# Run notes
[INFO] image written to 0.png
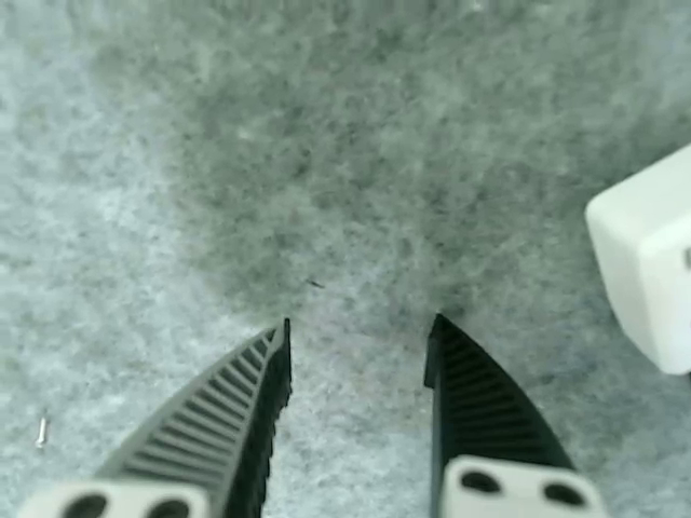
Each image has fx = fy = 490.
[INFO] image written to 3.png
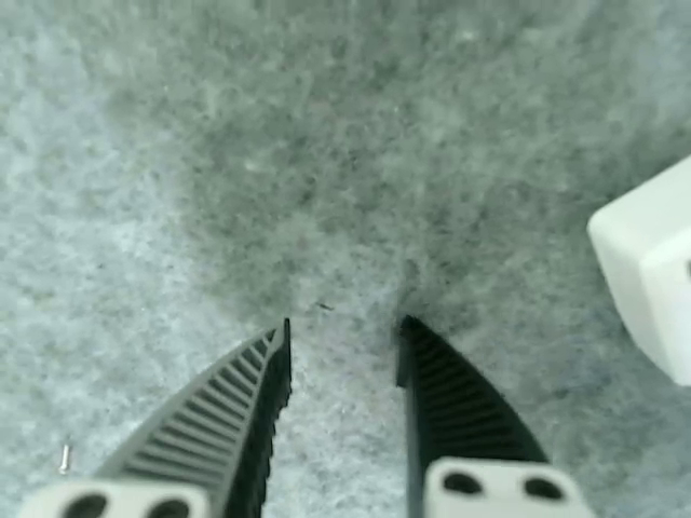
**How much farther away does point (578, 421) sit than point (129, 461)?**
About 2.5 inches.

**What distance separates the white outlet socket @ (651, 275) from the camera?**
About 3.7 inches.

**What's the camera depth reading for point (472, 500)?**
About 2.7 inches.

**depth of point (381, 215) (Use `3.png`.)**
About 4.4 inches.

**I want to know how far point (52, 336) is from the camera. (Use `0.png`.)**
About 4.7 inches.

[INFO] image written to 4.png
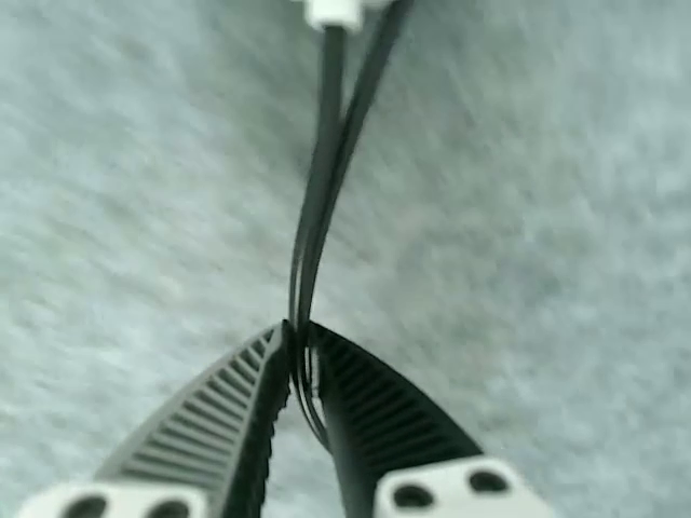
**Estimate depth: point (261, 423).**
About 3.6 inches.

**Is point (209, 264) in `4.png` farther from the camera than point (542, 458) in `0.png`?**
Yes.

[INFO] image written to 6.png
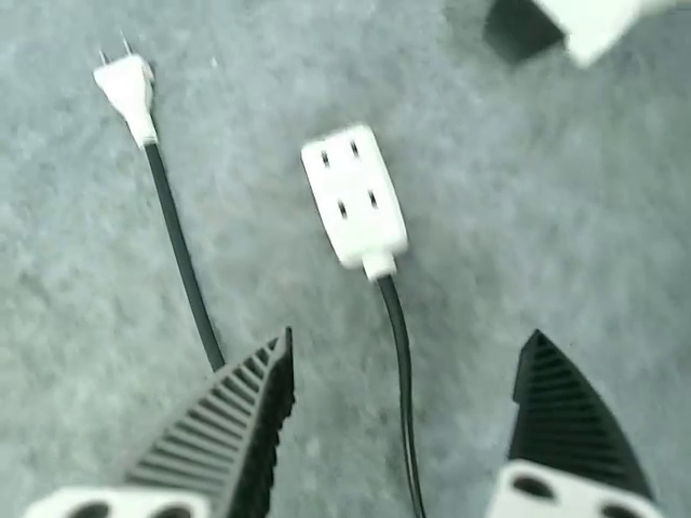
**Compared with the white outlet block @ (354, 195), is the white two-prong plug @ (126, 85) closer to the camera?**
No.

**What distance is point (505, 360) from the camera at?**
About 7.0 inches.

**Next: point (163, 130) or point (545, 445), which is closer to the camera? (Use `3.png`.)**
Point (163, 130).

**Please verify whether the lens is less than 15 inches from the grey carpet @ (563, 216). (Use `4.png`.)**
Yes.

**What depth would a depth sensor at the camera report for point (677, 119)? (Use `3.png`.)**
About 4.2 inches.

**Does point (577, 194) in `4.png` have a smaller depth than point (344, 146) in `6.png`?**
Yes.

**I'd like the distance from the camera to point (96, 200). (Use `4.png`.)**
About 5.9 inches.

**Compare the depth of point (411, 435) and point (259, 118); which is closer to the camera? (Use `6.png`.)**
Point (411, 435).

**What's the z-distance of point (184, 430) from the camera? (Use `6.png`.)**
About 3.4 inches.

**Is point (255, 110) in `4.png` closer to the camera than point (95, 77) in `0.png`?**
No.

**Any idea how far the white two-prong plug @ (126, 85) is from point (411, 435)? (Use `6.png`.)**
About 7.7 inches.

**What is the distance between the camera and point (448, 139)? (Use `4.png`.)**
About 5.8 inches.

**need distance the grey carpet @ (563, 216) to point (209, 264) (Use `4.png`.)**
About 4.5 inches.

